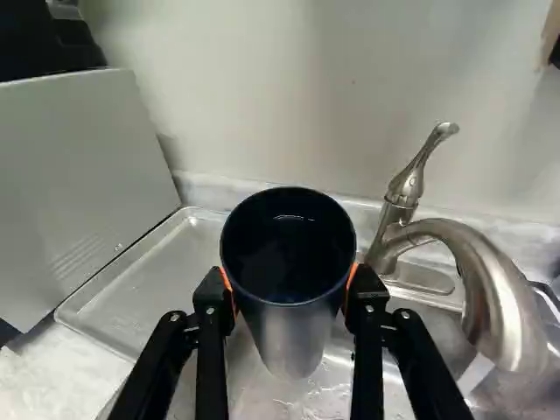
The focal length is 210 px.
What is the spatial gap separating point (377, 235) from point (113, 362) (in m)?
0.431

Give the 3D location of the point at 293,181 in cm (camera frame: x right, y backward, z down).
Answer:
(1.3, -47.5, -8.2)

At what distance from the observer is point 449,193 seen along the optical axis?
0.391m

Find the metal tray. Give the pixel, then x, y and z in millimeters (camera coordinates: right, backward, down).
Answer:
(163, 272), at (-244, -410, 107)

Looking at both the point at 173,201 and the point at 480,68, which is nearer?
the point at 480,68

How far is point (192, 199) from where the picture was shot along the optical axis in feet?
1.828

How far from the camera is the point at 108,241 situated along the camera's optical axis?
1.256ft

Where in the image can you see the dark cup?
(289,279)

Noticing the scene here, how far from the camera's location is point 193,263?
0.427 m

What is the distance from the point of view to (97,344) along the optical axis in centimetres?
29.6

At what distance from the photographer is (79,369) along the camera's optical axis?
27.1cm

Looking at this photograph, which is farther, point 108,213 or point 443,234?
point 108,213

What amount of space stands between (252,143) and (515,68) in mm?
431

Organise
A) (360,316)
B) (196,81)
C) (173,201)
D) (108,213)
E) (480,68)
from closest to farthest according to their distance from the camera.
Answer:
1. (360,316)
2. (480,68)
3. (108,213)
4. (196,81)
5. (173,201)

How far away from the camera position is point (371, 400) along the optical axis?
8.1 cm

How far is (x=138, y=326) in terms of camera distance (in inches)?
12.55

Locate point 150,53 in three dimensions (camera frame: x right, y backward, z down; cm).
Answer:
(-27.1, -40.6, -32.4)

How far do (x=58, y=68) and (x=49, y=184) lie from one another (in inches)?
6.66

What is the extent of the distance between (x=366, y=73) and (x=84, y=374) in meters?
0.588
